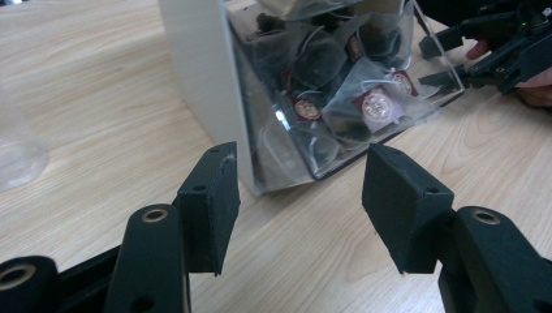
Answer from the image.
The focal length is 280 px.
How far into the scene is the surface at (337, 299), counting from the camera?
I'd say 6.7 in.
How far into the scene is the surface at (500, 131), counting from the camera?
I'd say 10.7 in.
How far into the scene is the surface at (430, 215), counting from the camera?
I'd say 2.9 in.
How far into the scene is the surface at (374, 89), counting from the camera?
I'd say 5.9 in.
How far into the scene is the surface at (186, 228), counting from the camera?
I'd say 3.0 in.
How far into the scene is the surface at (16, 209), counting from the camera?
I'd say 7.4 in.
